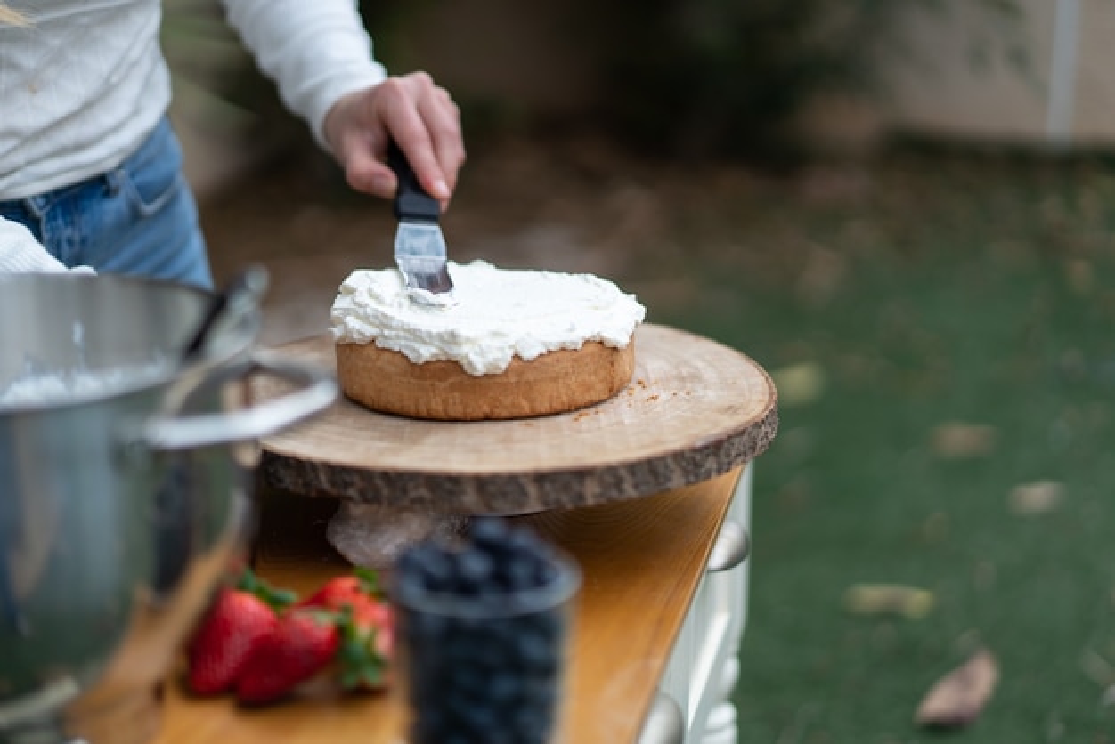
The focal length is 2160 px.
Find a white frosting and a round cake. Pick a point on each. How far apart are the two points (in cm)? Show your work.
White frosting: at (483, 315), depth ≈ 126.7 cm
Round cake: at (483, 344), depth ≈ 122.9 cm
Difference in the image plane ≈ 1.7 cm
Depth difference = 126.7 − 122.9 = 3.8 cm
Total distance = √(difference in the image plane² + depth difference²) = √(1.7² + 3.8²) = 4.2 cm
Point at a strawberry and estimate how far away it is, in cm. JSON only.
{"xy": [232, 630], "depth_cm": 102.6}
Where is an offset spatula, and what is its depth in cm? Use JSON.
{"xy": [417, 230], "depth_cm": 134.9}
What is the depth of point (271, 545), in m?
1.216
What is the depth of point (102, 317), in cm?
104.7
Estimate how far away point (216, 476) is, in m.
0.937
